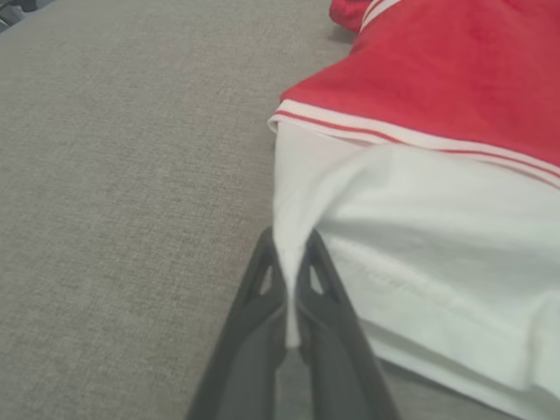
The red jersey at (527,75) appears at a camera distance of 166 millimeters.
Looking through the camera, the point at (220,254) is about 151 millimeters away.
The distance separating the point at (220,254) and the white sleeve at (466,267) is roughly 80 millimeters.
